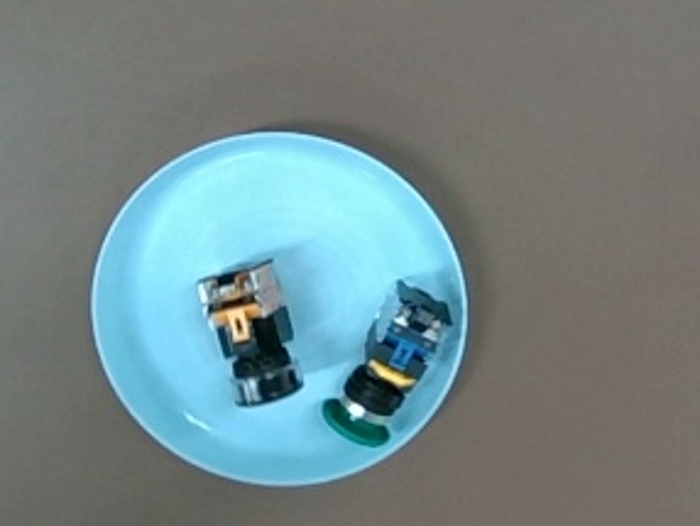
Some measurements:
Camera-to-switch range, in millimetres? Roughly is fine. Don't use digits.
Four hundred fifty-three millimetres.
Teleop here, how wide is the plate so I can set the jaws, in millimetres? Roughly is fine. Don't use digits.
One hundred eighty-seven millimetres.
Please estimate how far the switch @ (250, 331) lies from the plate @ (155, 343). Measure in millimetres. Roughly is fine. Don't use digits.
Sixty-nine millimetres.
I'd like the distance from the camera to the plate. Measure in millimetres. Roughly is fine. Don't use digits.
Four hundred eighty-nine millimetres.
